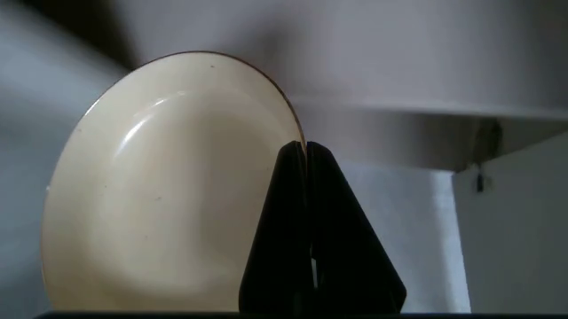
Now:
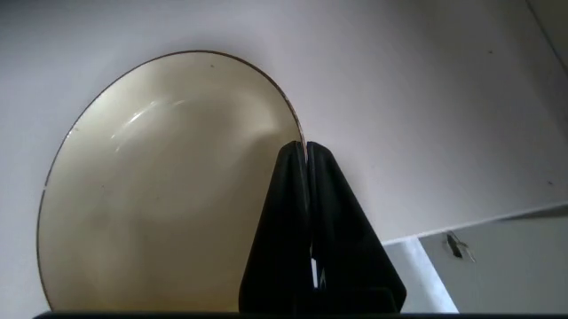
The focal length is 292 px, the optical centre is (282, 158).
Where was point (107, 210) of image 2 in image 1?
[289, 39]
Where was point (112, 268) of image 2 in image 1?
[286, 68]
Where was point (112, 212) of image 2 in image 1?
[291, 41]
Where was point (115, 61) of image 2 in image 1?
out of view
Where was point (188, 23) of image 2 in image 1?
out of view
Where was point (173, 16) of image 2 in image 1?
out of view
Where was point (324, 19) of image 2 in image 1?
out of view
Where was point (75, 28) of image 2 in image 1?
out of view
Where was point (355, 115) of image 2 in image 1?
[453, 22]
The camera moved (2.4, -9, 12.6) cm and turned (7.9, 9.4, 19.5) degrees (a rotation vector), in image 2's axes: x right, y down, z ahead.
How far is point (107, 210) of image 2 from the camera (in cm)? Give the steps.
Match in image 1: (289, 39)
Lens distortion: small
With the camera's turn undone = (289, 39) rotated by (-7.9, -9.4, -19.5) degrees = (210, 94)
Parallax in y = 94 - 210 = -116 px
Pixels from centre = 94 - 158 = -64 px
Depth = (focal length · move down - pixels from centre · move ahead) / parallax = (292 · (-9) - (-64) · 12.6) / (-116) = (-2628 - (-806.4)) / (-116) = -1821.6 / (-116) = 15.7 cm
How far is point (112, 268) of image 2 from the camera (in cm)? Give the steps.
Match in image 1: (286, 68)
Lens distortion: small
With the camera's turn undone = (286, 68) rotated by (-7.9, -9.4, -19.5) degrees = (216, 120)
Parallax in y = 120 - 268 = -148 px
Pixels from centre = 120 - 158 = -38 px
Depth = (focal length · move down - pixels from centre · move ahead) / parallax = (292 · (-9) - (-38) · 12.6) / (-148) = (-2628 - (-478.8)) / (-148) = -2149.2 / (-148) = 14.5 cm
